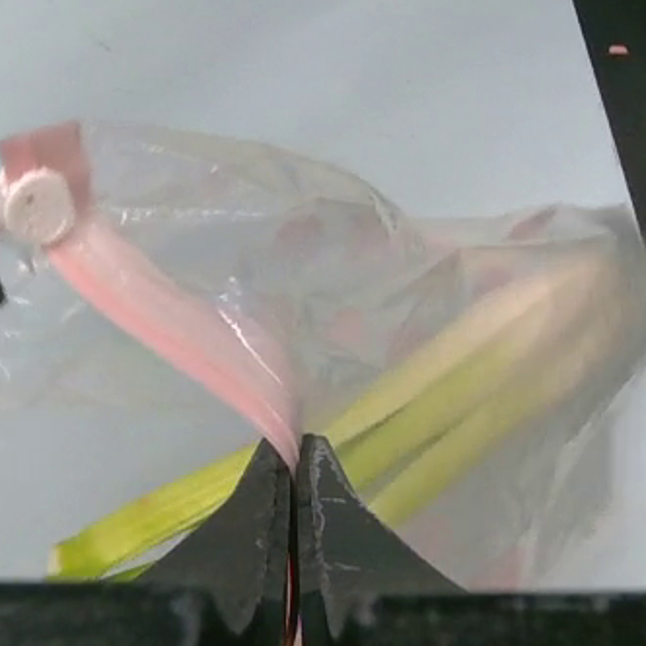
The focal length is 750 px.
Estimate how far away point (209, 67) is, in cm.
49.0
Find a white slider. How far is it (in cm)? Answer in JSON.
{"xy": [30, 205], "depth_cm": 16.8}
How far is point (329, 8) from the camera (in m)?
0.454
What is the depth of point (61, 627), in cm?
3.1
